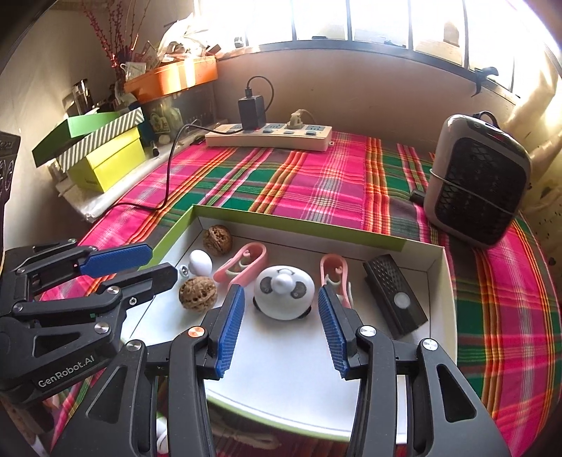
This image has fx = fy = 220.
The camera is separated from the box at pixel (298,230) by 7.2 inches.
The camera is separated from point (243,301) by 4.4 inches.
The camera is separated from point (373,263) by 6.0 inches.
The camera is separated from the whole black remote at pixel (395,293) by 5.3 inches.
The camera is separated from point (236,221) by 7.9 inches.
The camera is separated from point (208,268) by 6.8 inches.
